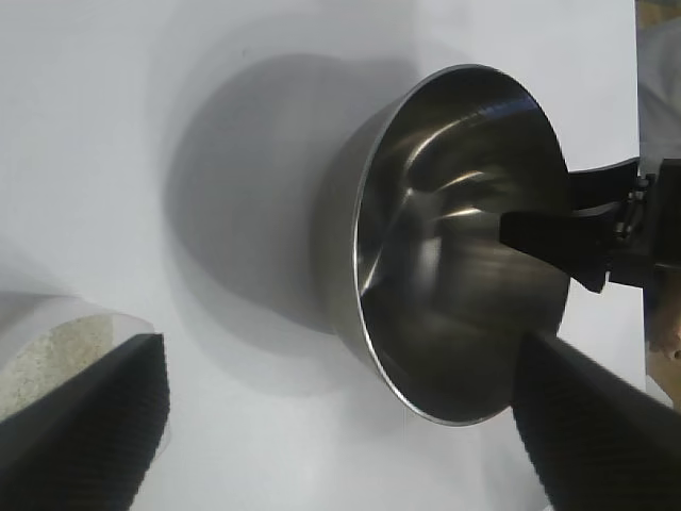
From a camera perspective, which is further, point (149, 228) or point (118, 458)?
point (149, 228)

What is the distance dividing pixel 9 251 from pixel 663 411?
0.922 feet

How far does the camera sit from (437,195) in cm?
39.9

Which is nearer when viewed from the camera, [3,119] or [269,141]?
[3,119]

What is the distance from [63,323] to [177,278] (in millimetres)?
80

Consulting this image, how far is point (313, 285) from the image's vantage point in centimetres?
39.1

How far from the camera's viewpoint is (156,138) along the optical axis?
1.036 feet

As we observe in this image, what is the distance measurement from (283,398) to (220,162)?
16.3cm

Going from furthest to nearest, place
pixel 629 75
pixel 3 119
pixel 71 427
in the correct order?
1. pixel 629 75
2. pixel 3 119
3. pixel 71 427

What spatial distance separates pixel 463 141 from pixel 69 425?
32.6 centimetres

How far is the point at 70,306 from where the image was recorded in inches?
10.73

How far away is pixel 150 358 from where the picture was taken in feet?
0.367

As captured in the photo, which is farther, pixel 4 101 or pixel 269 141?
pixel 269 141

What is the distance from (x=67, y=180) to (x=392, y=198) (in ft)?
0.676

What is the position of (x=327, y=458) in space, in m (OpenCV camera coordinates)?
(-0.014, 0.157, 0.399)

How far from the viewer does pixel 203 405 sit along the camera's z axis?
33.7cm

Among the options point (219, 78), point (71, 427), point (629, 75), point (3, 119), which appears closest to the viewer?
point (71, 427)

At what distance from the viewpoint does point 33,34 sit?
274mm

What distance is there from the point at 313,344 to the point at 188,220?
127mm

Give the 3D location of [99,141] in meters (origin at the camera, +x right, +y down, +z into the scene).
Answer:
(-0.132, -0.054, 0.295)

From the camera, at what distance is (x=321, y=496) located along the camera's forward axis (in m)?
0.394

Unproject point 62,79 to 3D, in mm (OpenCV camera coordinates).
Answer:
(-145, -83, 283)

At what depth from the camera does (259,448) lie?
362mm
